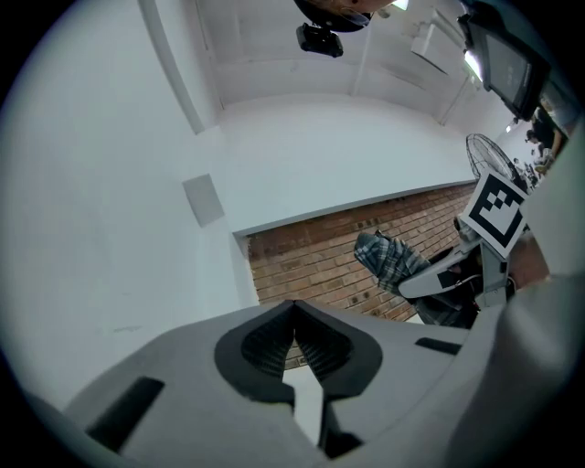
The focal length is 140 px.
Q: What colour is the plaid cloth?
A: The plaid cloth is dark grey-green with lighter lines.
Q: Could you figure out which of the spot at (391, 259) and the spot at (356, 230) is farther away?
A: spot at (356, 230)
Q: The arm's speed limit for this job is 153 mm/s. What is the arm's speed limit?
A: 153 mm/s
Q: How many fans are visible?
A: One fan
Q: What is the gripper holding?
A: Nothing
